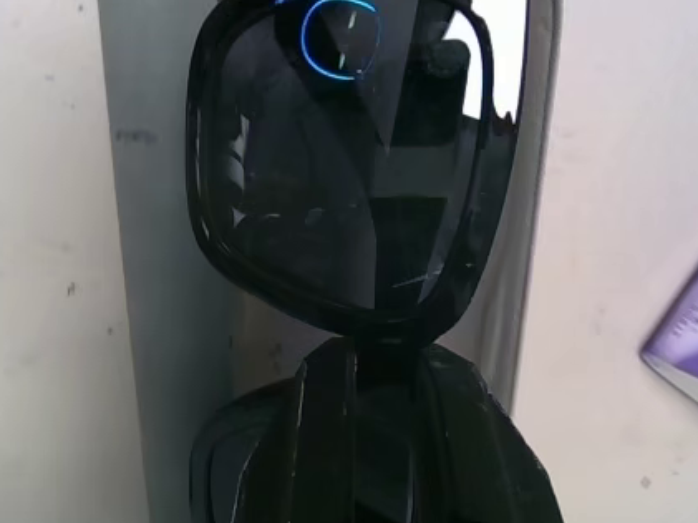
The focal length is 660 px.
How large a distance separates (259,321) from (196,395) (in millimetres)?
32

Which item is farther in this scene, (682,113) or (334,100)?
(682,113)

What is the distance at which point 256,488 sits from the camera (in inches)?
3.41

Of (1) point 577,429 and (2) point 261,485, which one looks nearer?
(2) point 261,485

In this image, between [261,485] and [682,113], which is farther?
[682,113]

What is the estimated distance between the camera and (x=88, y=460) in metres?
0.165

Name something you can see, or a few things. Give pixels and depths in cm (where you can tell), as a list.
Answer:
- open grey oblong glasses case (166, 244)
- black plastic sunglasses (355, 143): 11.3 cm

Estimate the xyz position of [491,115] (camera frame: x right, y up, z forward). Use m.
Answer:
(0.023, 0.024, 0.110)

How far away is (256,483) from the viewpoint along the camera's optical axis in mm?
87

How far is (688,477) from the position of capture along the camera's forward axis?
29.1 cm

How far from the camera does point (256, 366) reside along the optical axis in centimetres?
17.8

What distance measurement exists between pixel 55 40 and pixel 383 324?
9.1 cm

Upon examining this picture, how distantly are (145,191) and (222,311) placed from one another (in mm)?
32

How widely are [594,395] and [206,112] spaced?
0.194 metres

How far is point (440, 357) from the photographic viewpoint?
0.377 feet

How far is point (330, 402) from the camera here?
0.335ft

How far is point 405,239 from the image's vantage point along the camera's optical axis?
117 mm

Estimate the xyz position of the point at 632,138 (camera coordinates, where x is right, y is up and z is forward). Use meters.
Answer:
(0.091, 0.039, 0.217)
